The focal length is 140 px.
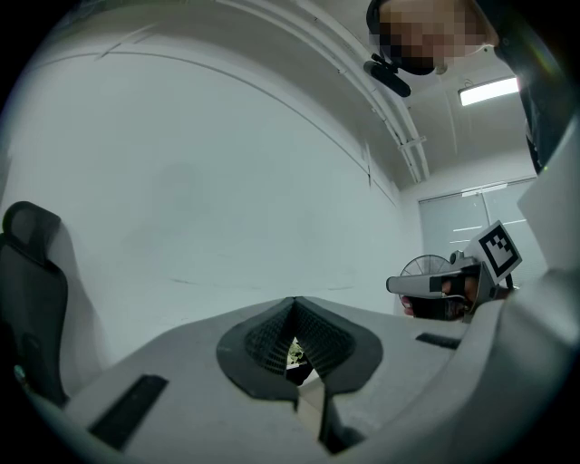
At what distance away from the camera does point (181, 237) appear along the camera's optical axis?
1.280 ft

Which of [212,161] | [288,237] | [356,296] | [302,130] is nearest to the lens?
[212,161]

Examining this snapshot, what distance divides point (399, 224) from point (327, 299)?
1880 millimetres

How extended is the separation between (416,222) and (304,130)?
2321 millimetres

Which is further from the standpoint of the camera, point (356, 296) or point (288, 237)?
point (356, 296)

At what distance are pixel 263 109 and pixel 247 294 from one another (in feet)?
3.198

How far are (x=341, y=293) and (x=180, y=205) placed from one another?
0.959 metres

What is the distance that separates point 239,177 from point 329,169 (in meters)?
0.638

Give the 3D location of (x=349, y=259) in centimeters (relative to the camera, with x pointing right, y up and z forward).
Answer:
(40.4, -20.4, 89.6)

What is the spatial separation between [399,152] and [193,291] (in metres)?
3.024

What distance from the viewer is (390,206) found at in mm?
1611

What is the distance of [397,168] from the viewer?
2.120 meters

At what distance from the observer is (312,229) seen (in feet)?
2.389

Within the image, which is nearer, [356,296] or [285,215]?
[285,215]

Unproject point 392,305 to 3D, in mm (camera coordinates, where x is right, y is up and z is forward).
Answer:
(1350, -1005, 1434)

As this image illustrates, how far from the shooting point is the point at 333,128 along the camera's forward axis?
106.7 centimetres

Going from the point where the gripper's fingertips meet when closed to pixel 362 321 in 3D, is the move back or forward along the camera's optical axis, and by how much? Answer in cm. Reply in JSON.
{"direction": "back", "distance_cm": 5.5}

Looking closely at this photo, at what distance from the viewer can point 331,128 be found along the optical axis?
3.375ft

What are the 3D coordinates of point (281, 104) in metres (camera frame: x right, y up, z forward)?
(-0.066, 0.848, 0.726)

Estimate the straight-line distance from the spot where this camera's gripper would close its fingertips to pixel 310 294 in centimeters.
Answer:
63.4

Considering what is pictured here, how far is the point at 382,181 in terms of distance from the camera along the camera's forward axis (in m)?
1.574

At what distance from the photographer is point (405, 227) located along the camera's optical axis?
1.922 meters

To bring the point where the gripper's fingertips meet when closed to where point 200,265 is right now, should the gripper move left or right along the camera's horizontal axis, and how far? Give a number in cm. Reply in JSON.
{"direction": "left", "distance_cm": 32.1}

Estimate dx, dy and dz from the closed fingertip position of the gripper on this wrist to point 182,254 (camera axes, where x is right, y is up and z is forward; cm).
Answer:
(-37.2, -2.7, 27.5)

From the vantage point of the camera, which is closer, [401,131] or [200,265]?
[200,265]

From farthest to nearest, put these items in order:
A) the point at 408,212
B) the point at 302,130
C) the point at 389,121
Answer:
the point at 408,212, the point at 389,121, the point at 302,130

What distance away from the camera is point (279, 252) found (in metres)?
0.599
